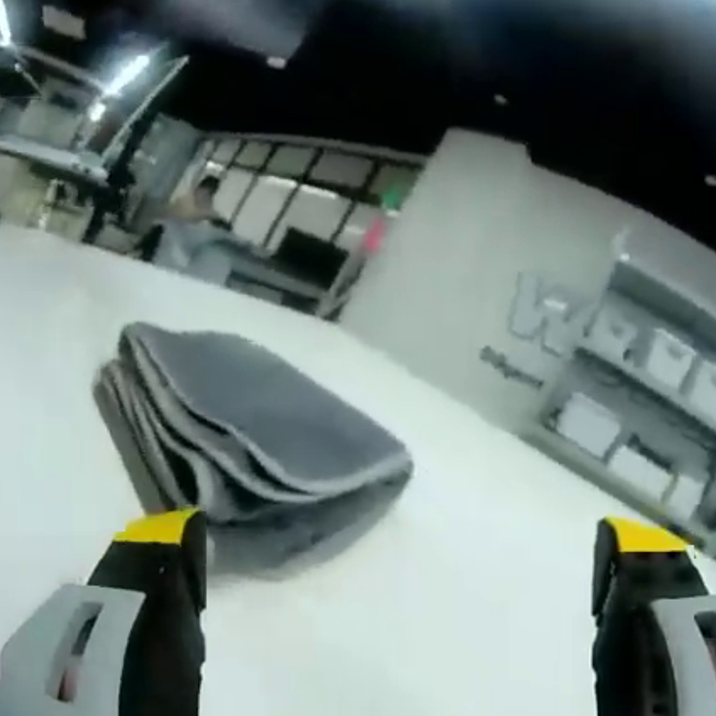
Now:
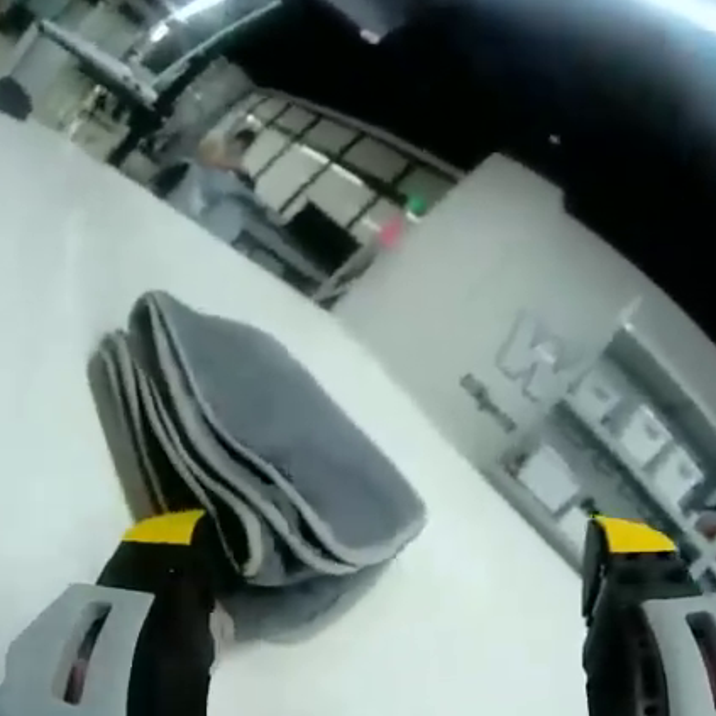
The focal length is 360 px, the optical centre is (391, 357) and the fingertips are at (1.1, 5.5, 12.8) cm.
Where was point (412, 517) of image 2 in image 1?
[386, 455]
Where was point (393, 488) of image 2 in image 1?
[365, 433]
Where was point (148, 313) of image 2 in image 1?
[127, 340]
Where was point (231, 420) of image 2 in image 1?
[199, 399]
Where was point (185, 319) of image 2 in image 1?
[159, 336]
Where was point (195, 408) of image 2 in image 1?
[170, 394]
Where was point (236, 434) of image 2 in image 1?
[203, 408]
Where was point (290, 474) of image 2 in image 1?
[242, 426]
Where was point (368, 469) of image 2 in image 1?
[335, 421]
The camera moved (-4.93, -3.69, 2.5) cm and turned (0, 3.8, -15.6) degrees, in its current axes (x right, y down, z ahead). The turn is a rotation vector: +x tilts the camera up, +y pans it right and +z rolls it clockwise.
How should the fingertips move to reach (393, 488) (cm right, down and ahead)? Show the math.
In image 1: (365, 433)
Lens distortion: small
With the camera's turn undone = (365, 433) rotated by (0, -3.8, 15.6) degrees = (321, 421)
Shift in x = 321 - 393 = -72 px
Pixels from centre = 321 - 391 = -70 px
Depth = (focal length * move right - pixels from centre * move ahead) / shift = (360 * (-4.93) - (-70) * 2.5) / (-72) = (-1774.8 - (-175)) / (-72) = -1599.8 / (-72) = 22.2 cm
Right of the camera: about 0.1 cm
Down from the camera: about 8.5 cm
From the fingertips = (right, down, depth) - fingertips = (0.1, 8.5, 22.2) - (1.1, 5.5, 12.8) = (-1.0, 3.0, 9.4) cm
If I closed now, would that point be between the fingertips? no
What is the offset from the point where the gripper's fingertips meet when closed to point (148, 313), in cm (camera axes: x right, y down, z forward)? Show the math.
In image 1: (127, 340)
Lens distortion: too large to triangulate
Estimated depth: about 15.8 cm
Right of the camera: about -12.9 cm
Down from the camera: about -2.3 cm
From the fingertips = (right, down, depth) - fingertips = (-12.9, -2.3, 15.8) - (1.1, 5.5, 12.8) = (-14.0, -7.8, 3.0) cm
If I closed now, would that point be between the fingertips? no
